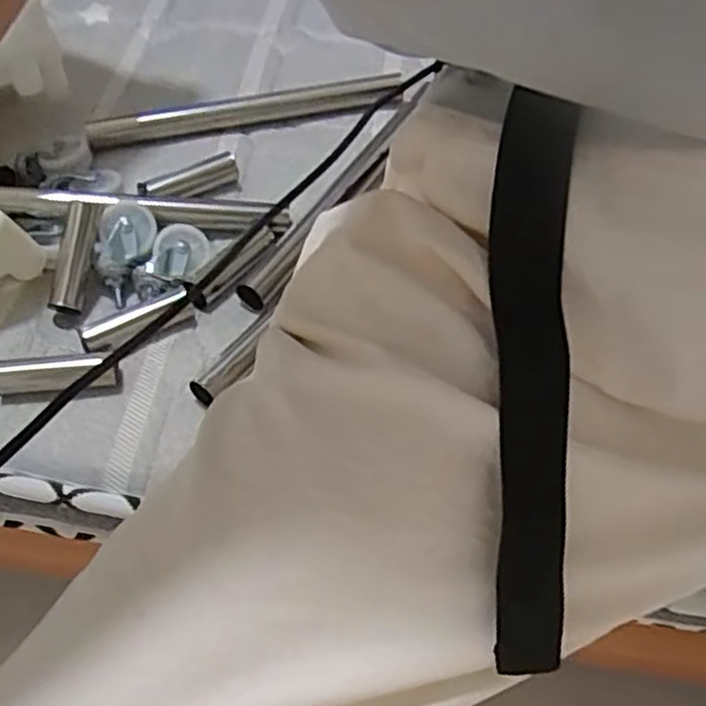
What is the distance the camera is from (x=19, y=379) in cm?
43.6

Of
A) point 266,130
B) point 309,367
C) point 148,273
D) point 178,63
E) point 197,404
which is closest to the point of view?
point 309,367

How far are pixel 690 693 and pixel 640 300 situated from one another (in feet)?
1.894

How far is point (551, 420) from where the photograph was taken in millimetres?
325

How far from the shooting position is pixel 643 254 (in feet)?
1.100

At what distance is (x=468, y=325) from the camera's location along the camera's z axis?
13.41 inches

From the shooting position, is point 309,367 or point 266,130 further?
point 266,130

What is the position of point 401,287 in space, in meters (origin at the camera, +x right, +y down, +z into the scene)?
(0.021, -0.029, 0.349)

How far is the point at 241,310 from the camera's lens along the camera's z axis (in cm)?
48.5

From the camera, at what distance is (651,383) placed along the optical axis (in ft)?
1.176

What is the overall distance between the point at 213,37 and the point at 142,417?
41.5 cm

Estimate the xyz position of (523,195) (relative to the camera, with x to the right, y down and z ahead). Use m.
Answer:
(0.072, -0.067, 0.337)

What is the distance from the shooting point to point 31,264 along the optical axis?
1.577 ft

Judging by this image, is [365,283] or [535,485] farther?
[365,283]

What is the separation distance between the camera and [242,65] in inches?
25.93

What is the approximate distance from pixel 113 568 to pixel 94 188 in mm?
336

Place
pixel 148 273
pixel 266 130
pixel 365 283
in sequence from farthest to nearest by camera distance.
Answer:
pixel 266 130 → pixel 148 273 → pixel 365 283

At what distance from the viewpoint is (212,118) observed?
2.012 feet

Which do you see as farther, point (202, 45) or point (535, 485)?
point (202, 45)

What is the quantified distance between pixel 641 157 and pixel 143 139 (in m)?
0.406

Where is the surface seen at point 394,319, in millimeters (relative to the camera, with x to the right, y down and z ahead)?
(18, -15, 345)

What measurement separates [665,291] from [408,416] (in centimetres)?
12.4

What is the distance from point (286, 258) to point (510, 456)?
234 millimetres
